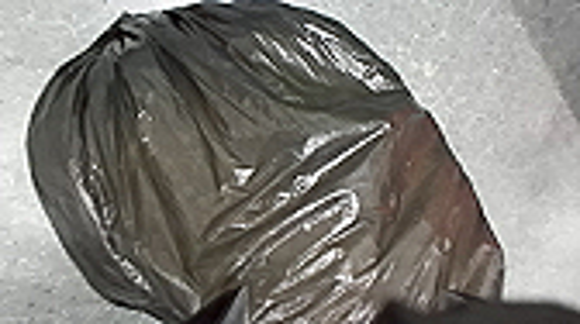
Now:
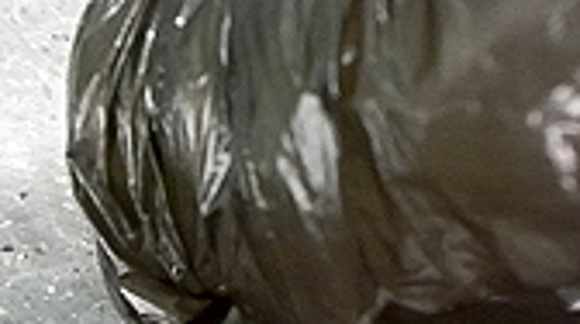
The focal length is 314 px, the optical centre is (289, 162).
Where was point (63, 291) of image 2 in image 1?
out of view
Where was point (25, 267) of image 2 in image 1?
out of view
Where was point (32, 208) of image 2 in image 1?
out of view
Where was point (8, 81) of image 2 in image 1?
out of view
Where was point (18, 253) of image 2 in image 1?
out of view
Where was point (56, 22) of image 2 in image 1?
out of view
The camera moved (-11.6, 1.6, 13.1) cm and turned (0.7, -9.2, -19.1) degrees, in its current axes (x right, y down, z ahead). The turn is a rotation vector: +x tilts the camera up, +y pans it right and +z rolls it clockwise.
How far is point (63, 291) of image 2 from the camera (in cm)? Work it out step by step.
Same point in image 1: out of view, so can't triangulate
Estimated depth ~ 20.0 cm
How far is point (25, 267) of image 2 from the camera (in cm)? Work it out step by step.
Same point in image 1: out of view, so can't triangulate
Estimated depth ~ 19.1 cm
